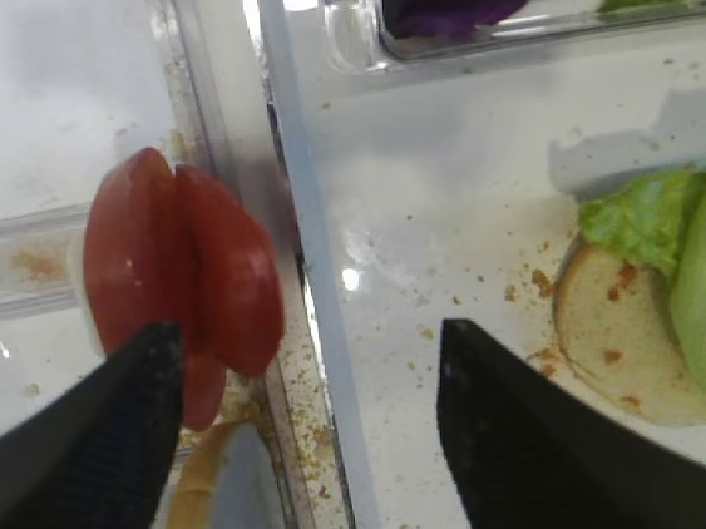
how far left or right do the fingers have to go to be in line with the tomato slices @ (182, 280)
Left 0.034 meters.
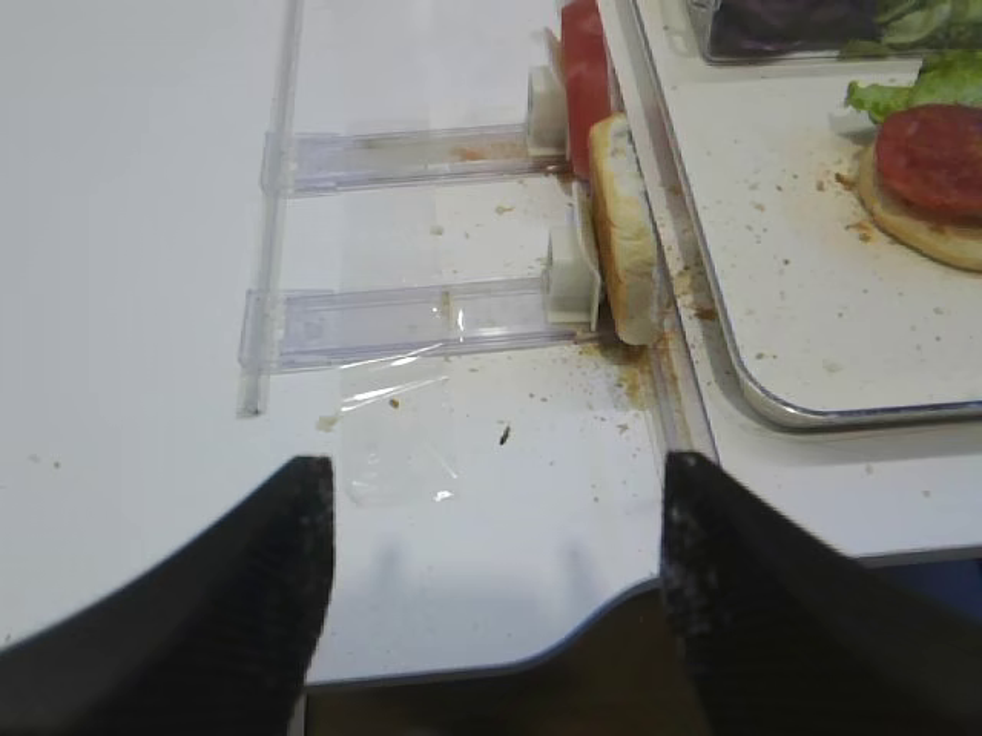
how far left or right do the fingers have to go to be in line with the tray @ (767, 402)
Right 0.108 meters.
